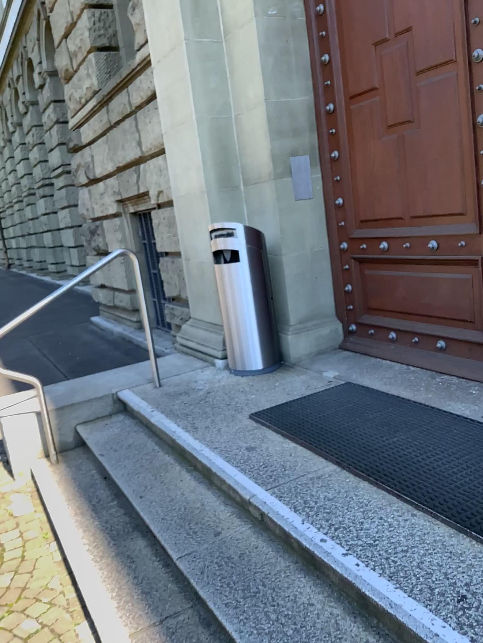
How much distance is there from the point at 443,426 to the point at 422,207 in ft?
4.37

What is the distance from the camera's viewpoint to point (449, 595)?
160 cm

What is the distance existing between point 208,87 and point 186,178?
647mm

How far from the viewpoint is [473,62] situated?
9.30 ft

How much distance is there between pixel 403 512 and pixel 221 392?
1.80 metres

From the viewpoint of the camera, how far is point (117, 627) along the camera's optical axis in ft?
7.02

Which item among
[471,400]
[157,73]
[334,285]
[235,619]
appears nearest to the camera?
[235,619]

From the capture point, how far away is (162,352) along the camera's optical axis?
4765 mm

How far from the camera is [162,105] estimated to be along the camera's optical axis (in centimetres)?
444

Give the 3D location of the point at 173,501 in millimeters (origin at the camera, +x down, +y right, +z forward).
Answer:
(835, -315, 2666)

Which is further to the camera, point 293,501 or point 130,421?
point 130,421

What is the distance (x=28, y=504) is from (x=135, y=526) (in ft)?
3.27

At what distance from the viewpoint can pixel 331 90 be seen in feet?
12.5

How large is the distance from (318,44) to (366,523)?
3.09 meters

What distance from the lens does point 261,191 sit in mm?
4119

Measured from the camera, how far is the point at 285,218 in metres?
3.96

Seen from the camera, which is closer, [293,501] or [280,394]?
[293,501]

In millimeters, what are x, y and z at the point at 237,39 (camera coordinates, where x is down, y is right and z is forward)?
(-1934, -26, 3911)

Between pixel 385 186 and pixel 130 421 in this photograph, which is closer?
pixel 385 186

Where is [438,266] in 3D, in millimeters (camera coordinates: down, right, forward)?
(-315, 1128, 3285)

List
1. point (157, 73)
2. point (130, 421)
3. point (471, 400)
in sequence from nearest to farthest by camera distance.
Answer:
point (471, 400) < point (130, 421) < point (157, 73)

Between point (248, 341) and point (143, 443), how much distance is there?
3.18 feet

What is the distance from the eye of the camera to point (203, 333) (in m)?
4.52
